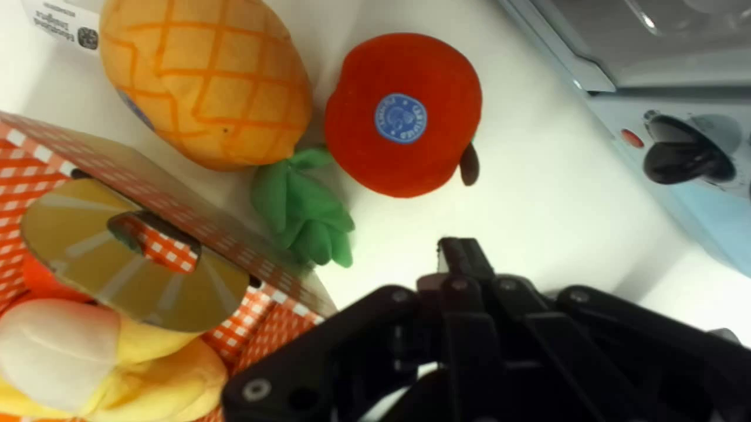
Side to side, the width of the round red plush apple @ (405, 118) is about 70 millimeters.
In the comparison between the orange plush pineapple @ (205, 88) and the gold cardboard handle @ (129, 283), the closer to the camera is the gold cardboard handle.
Along the camera's viewing axis, the green cloth leaves @ (311, 211) is 234 millimeters out.
